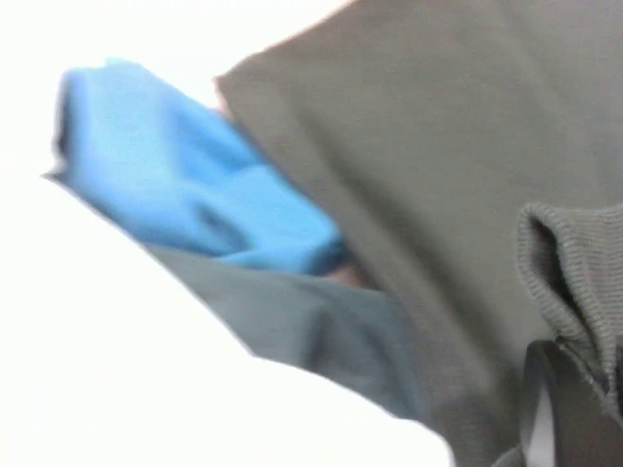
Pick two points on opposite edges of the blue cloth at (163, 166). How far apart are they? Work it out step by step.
Actual span ≈ 10.0 cm
Endpoints: (64, 93), (307, 273)
Span in the image = √((307 - 64)² + (273 - 93)²) = 302 px
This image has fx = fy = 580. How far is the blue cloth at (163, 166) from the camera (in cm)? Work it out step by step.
Distance from the camera = focal length × actual span / span in the image = 580 × 10.0 / 302 = 19.2 cm
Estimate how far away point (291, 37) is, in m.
0.262
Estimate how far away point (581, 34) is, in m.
0.227
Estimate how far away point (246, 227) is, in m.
0.182
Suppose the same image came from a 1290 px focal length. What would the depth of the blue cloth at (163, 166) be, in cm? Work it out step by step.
Distance from the camera = focal length × actual span / span in the image = 1290 × 10.0 / 302 = 42.7 cm
